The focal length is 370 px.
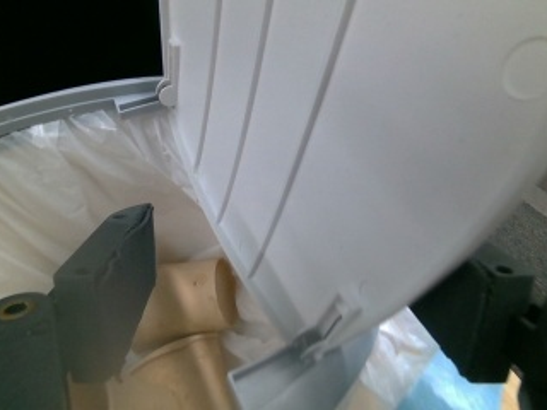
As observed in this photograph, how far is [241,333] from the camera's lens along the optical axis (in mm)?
280

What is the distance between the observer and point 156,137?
0.21m

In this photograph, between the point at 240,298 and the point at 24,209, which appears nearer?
the point at 24,209

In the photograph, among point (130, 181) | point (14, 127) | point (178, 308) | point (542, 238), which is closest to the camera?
point (14, 127)

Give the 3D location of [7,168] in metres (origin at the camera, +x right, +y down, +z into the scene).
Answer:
(-0.142, -0.020, 0.186)

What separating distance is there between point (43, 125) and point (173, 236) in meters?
0.13

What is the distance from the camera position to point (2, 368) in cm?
4.9

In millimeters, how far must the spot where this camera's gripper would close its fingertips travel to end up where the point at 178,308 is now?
181

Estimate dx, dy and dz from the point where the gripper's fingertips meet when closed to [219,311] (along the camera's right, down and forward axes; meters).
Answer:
(-0.038, 0.071, 0.153)

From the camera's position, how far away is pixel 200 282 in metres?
0.27

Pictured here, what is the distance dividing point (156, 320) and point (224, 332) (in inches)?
2.00

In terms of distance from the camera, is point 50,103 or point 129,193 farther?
point 129,193

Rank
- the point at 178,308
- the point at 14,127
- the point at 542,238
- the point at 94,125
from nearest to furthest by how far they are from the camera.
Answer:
the point at 14,127 → the point at 94,125 → the point at 178,308 → the point at 542,238

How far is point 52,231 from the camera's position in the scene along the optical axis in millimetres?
221

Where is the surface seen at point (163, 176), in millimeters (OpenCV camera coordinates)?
(-70, -18, 231)

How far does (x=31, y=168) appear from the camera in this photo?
0.637 ft

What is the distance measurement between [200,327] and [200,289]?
27 mm

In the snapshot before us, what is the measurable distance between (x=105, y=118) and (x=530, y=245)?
1623mm

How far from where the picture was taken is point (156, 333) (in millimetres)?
262

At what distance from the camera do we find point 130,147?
21.3cm

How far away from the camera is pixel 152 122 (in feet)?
0.68

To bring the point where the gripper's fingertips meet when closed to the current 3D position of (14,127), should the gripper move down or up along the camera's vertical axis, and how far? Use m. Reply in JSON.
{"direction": "up", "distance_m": 0.046}

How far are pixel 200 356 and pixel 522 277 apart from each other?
0.729 ft

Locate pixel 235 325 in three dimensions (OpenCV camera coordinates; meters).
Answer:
(-0.029, 0.090, 0.277)

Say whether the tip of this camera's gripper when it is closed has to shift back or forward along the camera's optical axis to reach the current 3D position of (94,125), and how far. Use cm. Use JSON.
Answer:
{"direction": "forward", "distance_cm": 8.7}

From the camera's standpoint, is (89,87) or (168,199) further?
(168,199)
